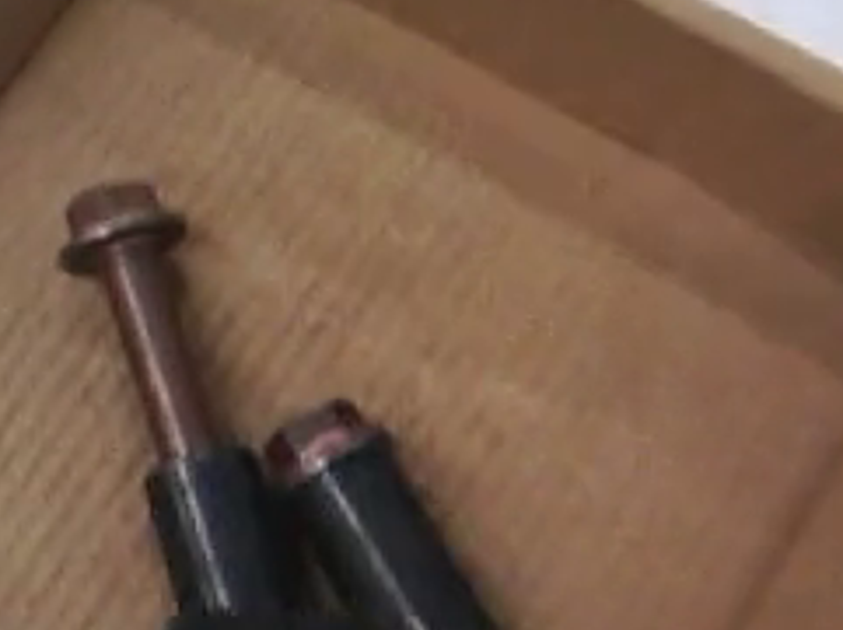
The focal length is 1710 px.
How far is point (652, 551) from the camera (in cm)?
27.9
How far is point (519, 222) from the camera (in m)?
0.30
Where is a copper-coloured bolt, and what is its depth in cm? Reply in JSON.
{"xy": [120, 229], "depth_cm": 28.1}
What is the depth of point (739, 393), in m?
0.29
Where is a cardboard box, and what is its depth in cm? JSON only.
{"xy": [697, 320], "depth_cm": 29.0}
